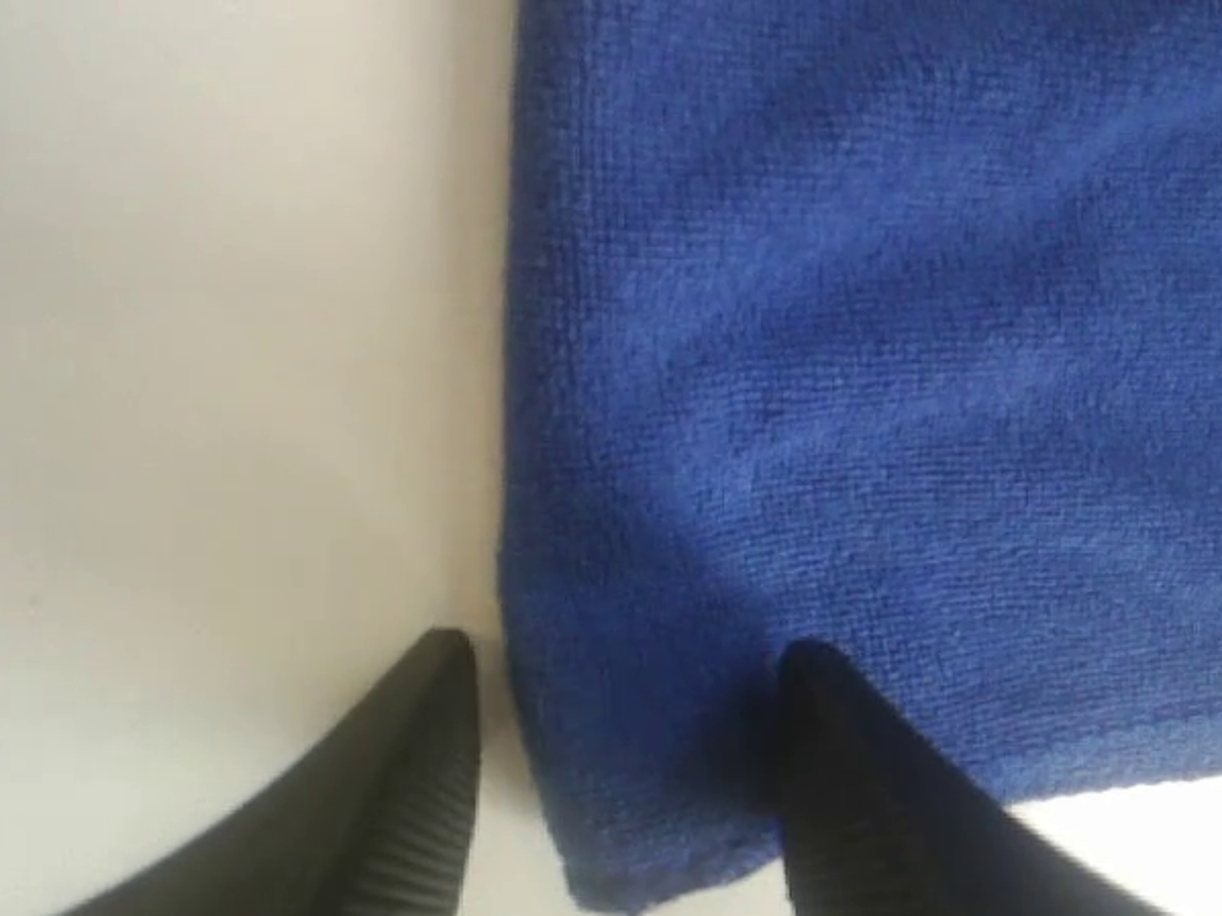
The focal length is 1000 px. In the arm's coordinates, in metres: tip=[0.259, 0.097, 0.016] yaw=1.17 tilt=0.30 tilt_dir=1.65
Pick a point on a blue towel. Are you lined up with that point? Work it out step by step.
Blue towel: pixel (896, 290)
Spot straight below the gripper: (623, 714)
Offset right in the image ~ 0.035 m
Offset up in the image ~ 0.050 m
Image right, in the arm's axes = (cos(yaw), sin(yaw)) = (cos(1.17), sin(1.17)) = (0.390, 0.921)
Image up, in the arm's axes = (-sin(yaw), cos(yaw)) = (-0.921, 0.390)
Move = offset right * image right + offset up * image up = 0.035 * (0.390, 0.921) + 0.050 * (-0.921, 0.390) = (-0.032, 0.052) m
Goal = tip + move = (0.259, 0.097) + (-0.032, 0.052) = (0.227, 0.149) m
Length of the move = sqrt((-0.032)**2 + 0.052**2) = 0.061 m
Lined up (within 0.02 m)? 0.061 >= 0.02, so no
